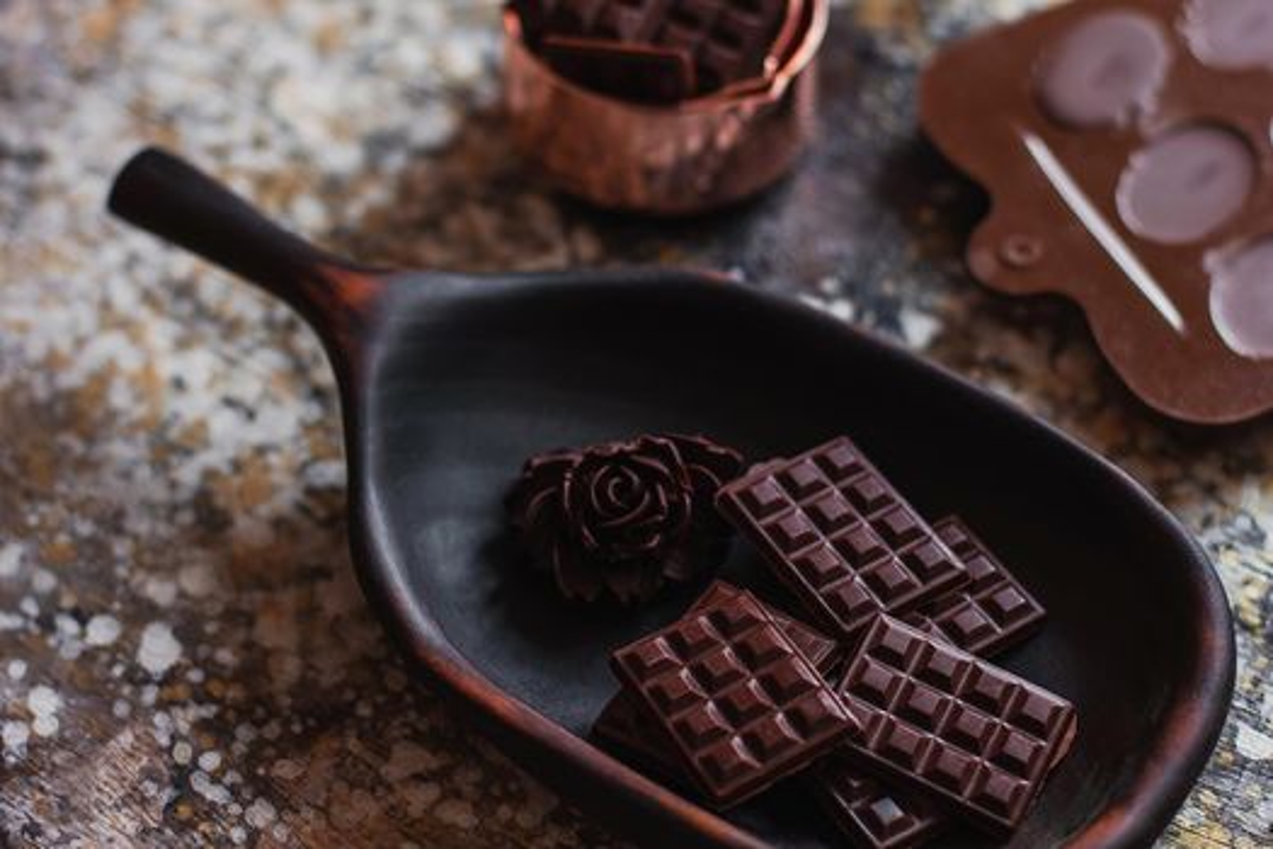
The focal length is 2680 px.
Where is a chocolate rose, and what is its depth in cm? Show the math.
Position in the image: (624, 515)
Edges: (520, 530), (738, 471)
Size in pixels = √((738 − 520)² + (530 − 471)²) = 226 px
Physical size ≈ 4.0 cm
Depth = focal length × physical size / size in pixels = 2680 × 4.0 / 226 = 47.4 cm
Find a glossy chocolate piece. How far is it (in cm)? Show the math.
Position in the image: (840, 537)
Edges: (740, 479), (939, 595)
Size in pixels = √((939 − 740)² + (595 − 479)²) = 230 px
Physical size ≈ 4.0 cm
Depth = focal length × physical size / size in pixels = 2680 × 4.0 / 230 = 46.6 cm
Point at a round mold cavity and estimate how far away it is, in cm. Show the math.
Position in the image: (1186, 183)
Edges: (1123, 217), (1252, 149)
Size in pixels = √((1252 − 1123)² + (217 − 149)²) = 146 px
Physical size ≈ 2.8 cm
Depth = focal length × physical size / size in pixels = 2680 × 2.8 / 146 = 51.4 cm
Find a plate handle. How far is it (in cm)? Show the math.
Position in the image: (246, 243)
Edges: (120, 171), (367, 314)
Size in pixels = √((367 − 120)² + (314 − 171)²) = 285 px
Physical size ≈ 5.4 cm
Depth = focal length × physical size / size in pixels = 2680 × 5.4 / 285 = 50.8 cm
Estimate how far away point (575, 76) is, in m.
0.526
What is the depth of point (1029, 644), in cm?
46.7
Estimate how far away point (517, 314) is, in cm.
50.3
